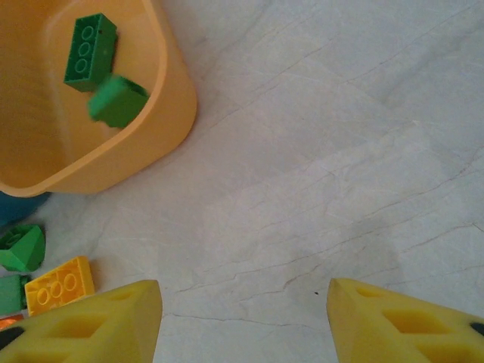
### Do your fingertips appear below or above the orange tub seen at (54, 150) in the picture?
below

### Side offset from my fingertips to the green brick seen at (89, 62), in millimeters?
133 mm left

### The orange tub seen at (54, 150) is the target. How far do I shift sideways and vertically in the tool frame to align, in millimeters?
170 mm left, then 20 mm down

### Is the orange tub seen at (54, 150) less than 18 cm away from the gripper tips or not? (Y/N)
N

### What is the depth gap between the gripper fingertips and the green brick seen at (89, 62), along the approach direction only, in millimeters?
209 mm

